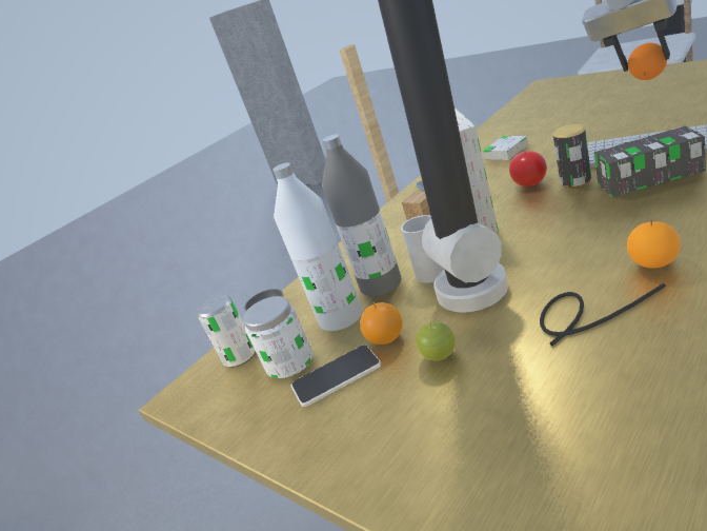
* **sensor-to-surface at (364, 252) distance:** 108 cm
* **distant one of the can @ (572, 155), the box @ (505, 148):** the box
* **camera range to the bottle @ (359, 220):** 105 cm
* **the surface at (215, 334) z-depth:** 103 cm
* **camera range to the surface at (223, 387):** 102 cm
* **shallower of the surface at (359, 80) and the surface at (603, 133):** the surface at (603, 133)
* **the surface at (40, 447) observed depth:** 226 cm
* **lens-to-surface at (633, 211) distance:** 110 cm
